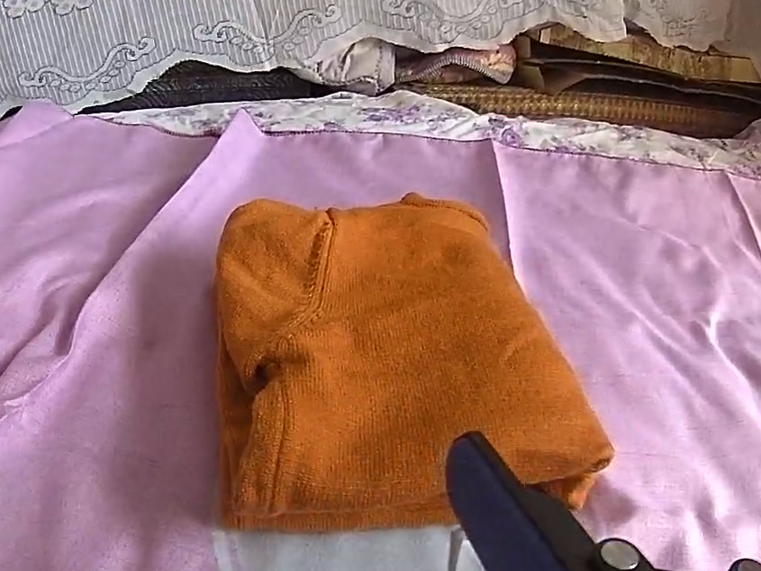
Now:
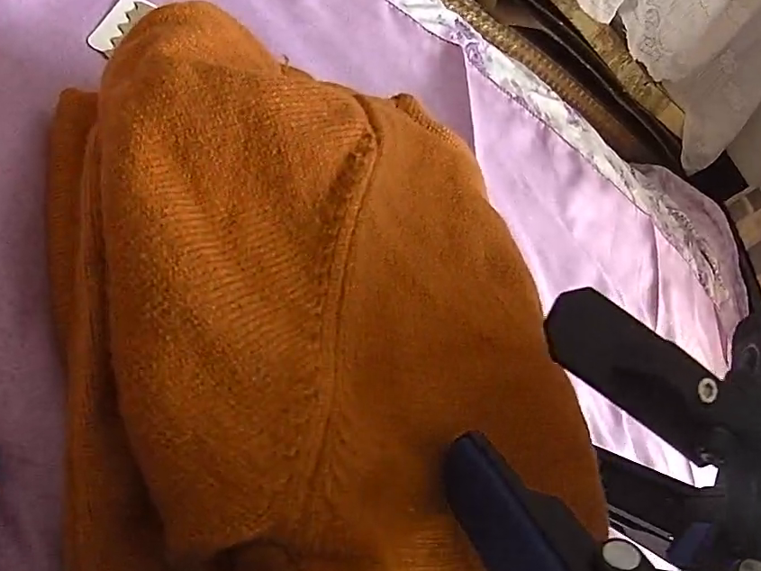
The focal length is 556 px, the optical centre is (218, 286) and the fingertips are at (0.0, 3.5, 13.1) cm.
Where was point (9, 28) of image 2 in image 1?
[183, 246]
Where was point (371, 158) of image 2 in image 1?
[329, 232]
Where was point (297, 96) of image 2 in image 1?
[286, 221]
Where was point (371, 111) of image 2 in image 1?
[332, 212]
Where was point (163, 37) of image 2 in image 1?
[232, 222]
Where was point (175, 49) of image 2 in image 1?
[236, 225]
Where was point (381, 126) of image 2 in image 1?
[337, 217]
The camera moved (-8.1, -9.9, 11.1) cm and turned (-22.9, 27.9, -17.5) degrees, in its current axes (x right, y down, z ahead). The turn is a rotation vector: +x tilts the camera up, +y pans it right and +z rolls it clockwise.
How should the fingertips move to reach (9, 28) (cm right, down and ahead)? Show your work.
In image 1: (183, 246)
Lens distortion: too large to triangulate
Estimated depth ≈ 16.6 cm
Right of the camera ≈ -7.2 cm
Down from the camera ≈ -8.8 cm
From the fingertips = (right, down, depth) − fingertips = (-7.2, -8.8, 16.6) − (0.0, 3.5, 13.1) = (-7.2, -12.3, 3.5) cm
If I closed now, would that point be between the fingertips? no
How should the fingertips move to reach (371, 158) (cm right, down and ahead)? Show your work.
In image 1: (329, 232)
Lens distortion: small
Corrected for the turn = (329, 232) rotated by (22.9, -27.9, 17.5) degrees = (101, -21)
Parallax in x = 101 − 371 = -270 px
Pixels from centre = 101 − 218 = -117 px
Depth = (focal length × move right − pixels from centre × move ahead) / parallax = (556 × (-8.1) − (-117) × 11.1) / (-270) = (-4503.6 − (-1298.7)) / (-270) = -3204.9 / (-270) = 11.9 cm
Right of the camera ≈ 3.4 cm
Down from the camera ≈ -2.9 cm
From the fingertips = (right, down, depth) − fingertips = (3.4, -2.9, 11.9) − (0.0, 3.5, 13.1) = (3.4, -6.4, -1.2) cm
If I closed now, would that point be between the fingertips? no
